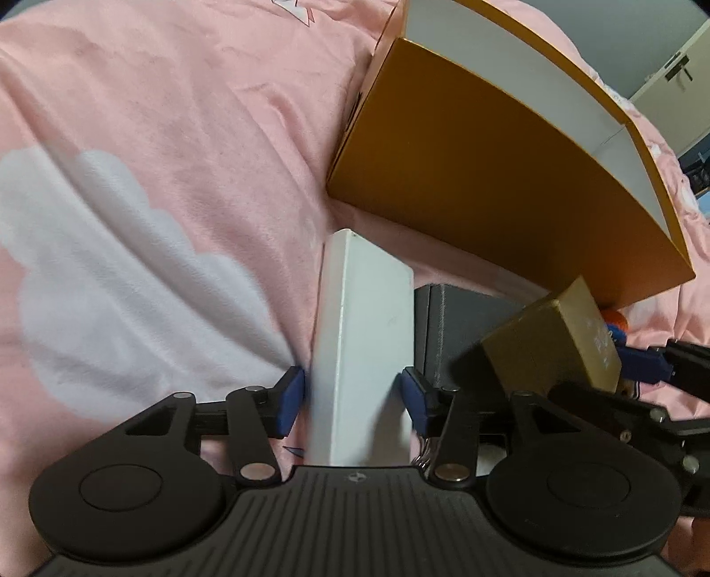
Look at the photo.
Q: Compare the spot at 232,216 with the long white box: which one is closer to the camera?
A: The spot at 232,216
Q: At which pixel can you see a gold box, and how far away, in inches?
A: 555,337, 5.5 inches
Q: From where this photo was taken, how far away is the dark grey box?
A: 7.2 inches
